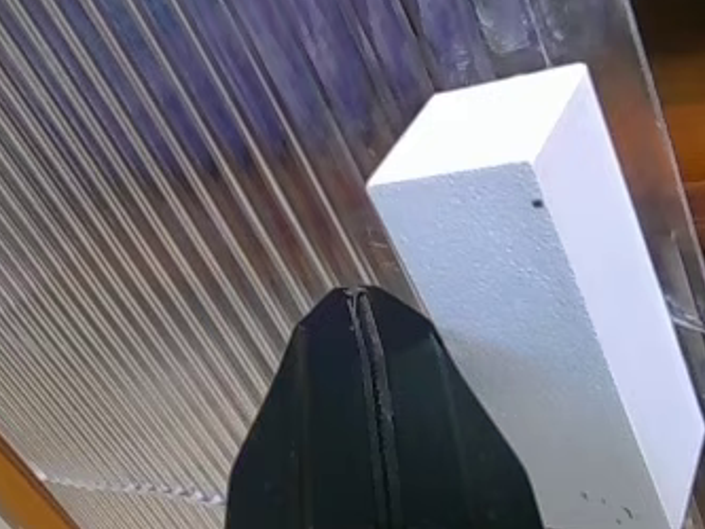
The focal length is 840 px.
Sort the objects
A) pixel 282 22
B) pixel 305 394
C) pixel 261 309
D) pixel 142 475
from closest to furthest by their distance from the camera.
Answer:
1. pixel 305 394
2. pixel 282 22
3. pixel 261 309
4. pixel 142 475

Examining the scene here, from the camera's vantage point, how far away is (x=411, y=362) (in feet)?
0.298

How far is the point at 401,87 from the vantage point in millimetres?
113

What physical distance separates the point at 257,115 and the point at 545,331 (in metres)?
0.063

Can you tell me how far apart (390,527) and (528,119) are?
45 mm

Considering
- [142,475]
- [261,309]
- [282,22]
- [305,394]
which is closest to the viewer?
[305,394]

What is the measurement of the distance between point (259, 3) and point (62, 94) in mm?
59

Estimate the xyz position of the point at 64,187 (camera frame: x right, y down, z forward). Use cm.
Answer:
(-6.4, -1.7, 18.0)

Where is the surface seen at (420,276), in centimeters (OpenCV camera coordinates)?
(0.7, 0.1, 9.5)

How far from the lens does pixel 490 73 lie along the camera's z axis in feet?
0.366

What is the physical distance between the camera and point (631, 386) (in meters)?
0.096

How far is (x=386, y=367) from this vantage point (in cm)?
9.0

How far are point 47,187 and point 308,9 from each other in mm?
102

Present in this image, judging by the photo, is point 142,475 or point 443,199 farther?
point 142,475

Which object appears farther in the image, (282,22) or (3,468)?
(3,468)

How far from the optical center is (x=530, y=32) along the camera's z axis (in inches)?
4.32

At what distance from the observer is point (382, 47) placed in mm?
114

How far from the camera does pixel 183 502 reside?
0.879 feet

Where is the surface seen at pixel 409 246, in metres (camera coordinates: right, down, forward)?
(0.006, -0.002, 0.094)

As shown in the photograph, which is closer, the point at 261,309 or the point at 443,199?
the point at 443,199

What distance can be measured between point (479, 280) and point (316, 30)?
0.046 metres

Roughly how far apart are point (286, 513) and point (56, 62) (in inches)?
4.43

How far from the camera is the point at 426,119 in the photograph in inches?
3.94
